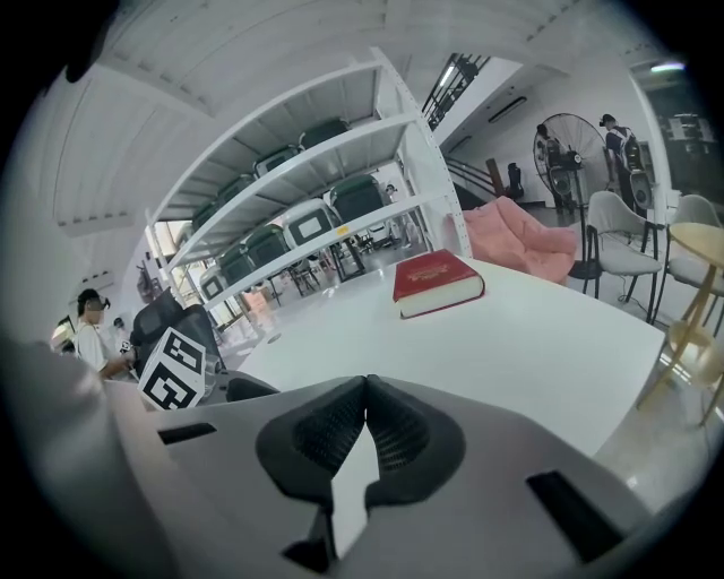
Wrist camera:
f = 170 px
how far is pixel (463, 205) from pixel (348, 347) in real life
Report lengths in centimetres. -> 518.0 cm.
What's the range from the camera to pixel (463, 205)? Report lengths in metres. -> 3.971 m.
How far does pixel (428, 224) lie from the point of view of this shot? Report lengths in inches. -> 53.8 in.
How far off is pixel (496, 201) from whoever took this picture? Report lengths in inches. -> 46.7 in.
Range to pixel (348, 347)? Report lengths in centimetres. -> 35.2 cm.
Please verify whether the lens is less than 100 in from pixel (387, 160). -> Yes.
